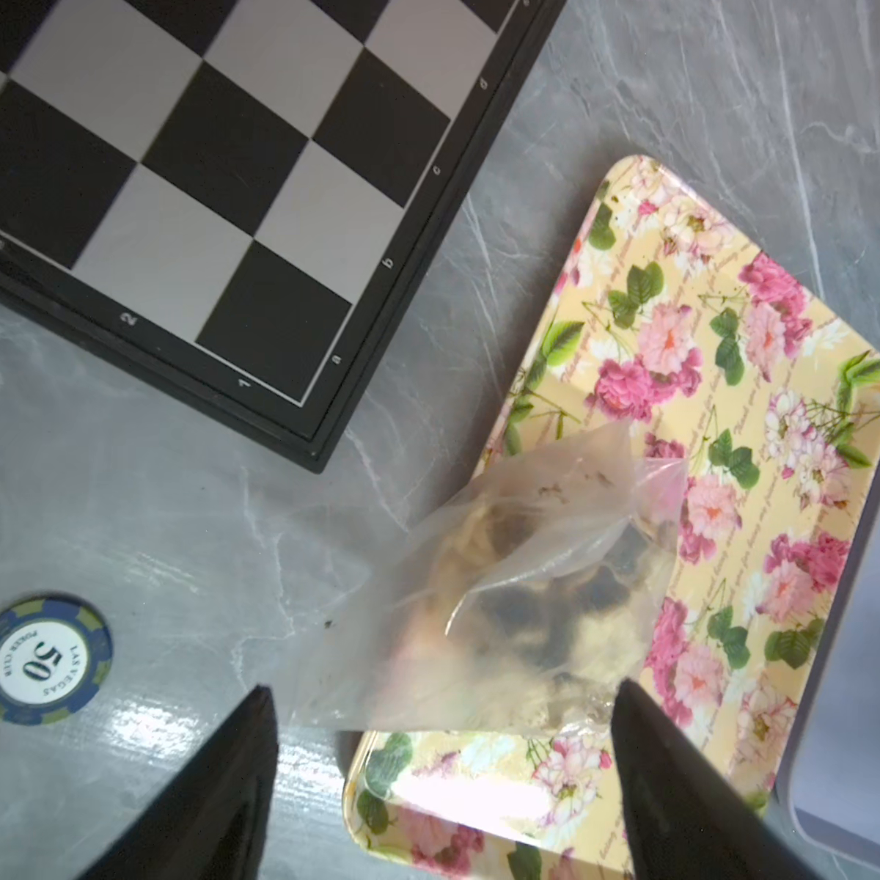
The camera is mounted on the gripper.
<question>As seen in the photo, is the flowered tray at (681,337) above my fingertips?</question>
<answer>yes</answer>
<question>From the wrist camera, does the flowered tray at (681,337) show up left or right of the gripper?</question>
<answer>right</answer>
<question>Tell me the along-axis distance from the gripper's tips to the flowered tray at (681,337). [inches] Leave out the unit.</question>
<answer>6.9</answer>
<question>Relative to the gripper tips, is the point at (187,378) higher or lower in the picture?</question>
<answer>higher</answer>
